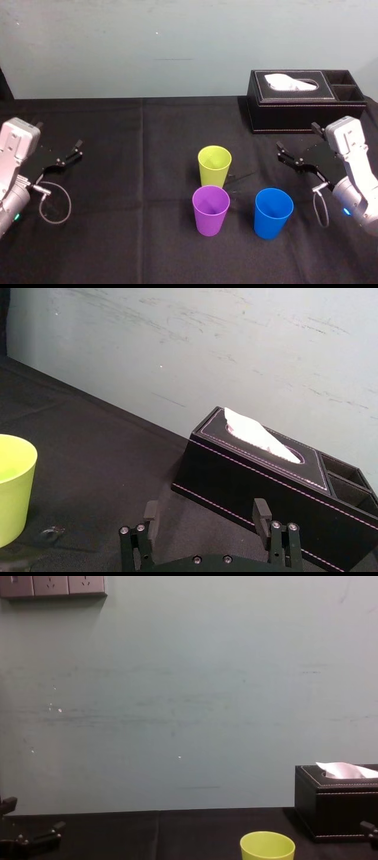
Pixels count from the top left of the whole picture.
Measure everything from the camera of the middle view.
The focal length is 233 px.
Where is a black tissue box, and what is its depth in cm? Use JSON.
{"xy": [269, 486], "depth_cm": 26.8}
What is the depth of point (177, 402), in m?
0.716
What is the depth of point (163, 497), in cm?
30.4
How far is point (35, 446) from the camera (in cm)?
31.0
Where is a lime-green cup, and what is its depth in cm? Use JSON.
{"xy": [13, 489], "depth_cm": 16.8}
